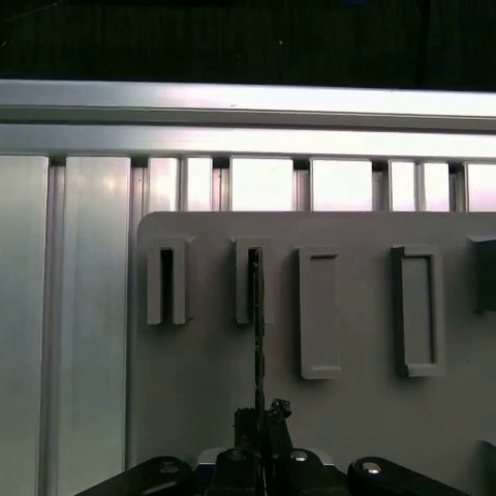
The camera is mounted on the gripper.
Taking its longest dimension, the grey holder block at (417, 283) measures about 5.7cm.
The grey holder block at (417, 283) is at a depth of 18.3cm.
